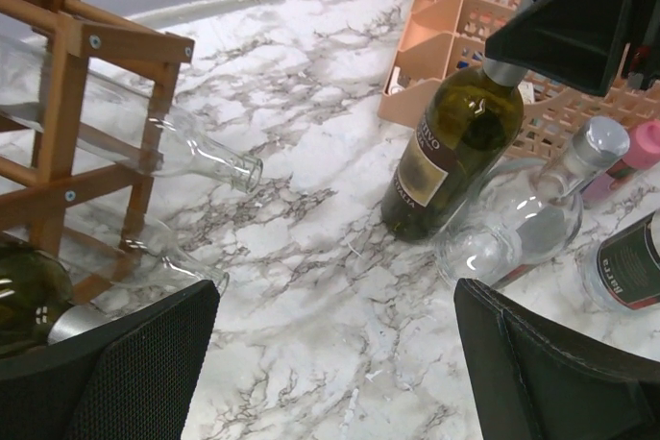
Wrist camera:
Input: If I add a logo on one half, which half makes it overlap the part of the wooden wine rack at (86, 33), left or right?
Output: left
Input: Which edge of the wine bottle at (469, 127), right or left as the camera sees it, should a person grab to hold it at the end farthest from the gripper?
Output: right
Input: Swinging the camera to the left, is the wine bottle at (469, 127) lost from view earlier or later than the middle of the current shot?
Output: earlier
